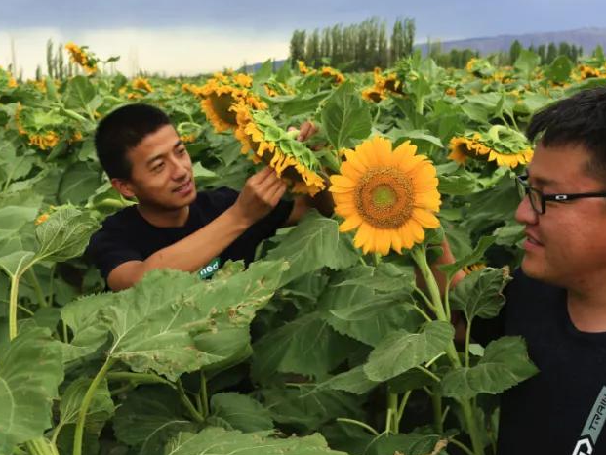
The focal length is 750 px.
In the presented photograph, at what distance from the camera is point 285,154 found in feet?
5.57

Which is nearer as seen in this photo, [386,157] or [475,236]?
[386,157]

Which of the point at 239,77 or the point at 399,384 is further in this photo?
the point at 239,77

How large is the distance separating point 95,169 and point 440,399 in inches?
105

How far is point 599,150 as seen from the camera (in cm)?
131

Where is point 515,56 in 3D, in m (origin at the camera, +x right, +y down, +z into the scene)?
(2.17, -1.75, 7.53)

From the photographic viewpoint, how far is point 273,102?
285cm

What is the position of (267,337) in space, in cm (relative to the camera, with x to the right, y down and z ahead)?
(-9, 30, 206)

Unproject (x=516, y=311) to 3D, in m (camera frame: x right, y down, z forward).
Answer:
(0.48, 0.19, 1.64)

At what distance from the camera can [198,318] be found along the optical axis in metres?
1.20

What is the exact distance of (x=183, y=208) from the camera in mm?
2818

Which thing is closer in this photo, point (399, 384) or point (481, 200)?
point (399, 384)

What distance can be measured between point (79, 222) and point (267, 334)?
904 millimetres

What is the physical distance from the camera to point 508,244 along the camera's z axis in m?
2.09

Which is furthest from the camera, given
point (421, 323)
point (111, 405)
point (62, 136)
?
point (62, 136)

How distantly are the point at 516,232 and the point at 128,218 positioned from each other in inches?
55.7

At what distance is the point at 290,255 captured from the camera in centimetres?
171

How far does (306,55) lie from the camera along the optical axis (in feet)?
74.2

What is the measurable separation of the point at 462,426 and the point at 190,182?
1275 mm

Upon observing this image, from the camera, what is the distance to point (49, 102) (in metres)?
4.56

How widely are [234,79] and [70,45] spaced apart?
8.43 feet

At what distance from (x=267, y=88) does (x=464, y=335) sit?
2.06m

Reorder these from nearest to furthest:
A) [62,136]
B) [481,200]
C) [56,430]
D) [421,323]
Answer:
[56,430]
[421,323]
[481,200]
[62,136]
